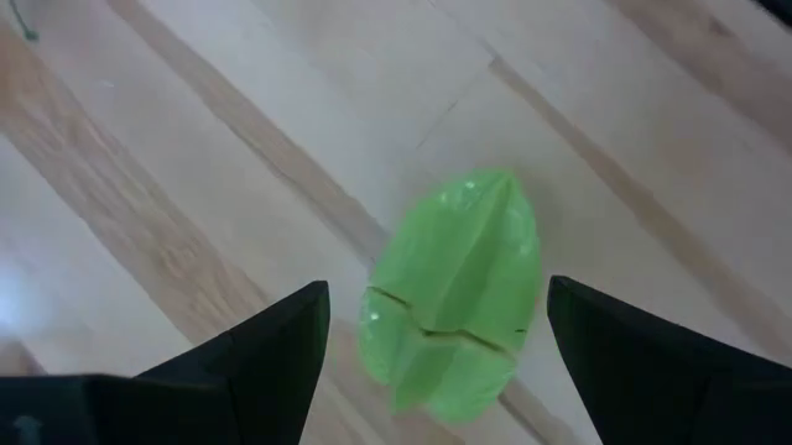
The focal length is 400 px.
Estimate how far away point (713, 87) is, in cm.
12.0
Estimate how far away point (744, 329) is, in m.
0.12
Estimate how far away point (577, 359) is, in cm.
9.2
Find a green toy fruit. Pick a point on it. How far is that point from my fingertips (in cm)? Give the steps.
Where the fingertips would meet: at (437, 296), depth ≈ 11.0 cm
Green toy fruit: at (452, 291), depth ≈ 11.1 cm
Ahead = object depth - fingertip depth = 11.1 - 11.0 = 0.1 cm
Right of the fingertips ≈ 0.4 cm
Down from the fingertips ≈ -0.1 cm
Total distance = √(ahead² + right² + down²) = √(0.1² + 0.4² + (-0.1)²) = 0.4 cm
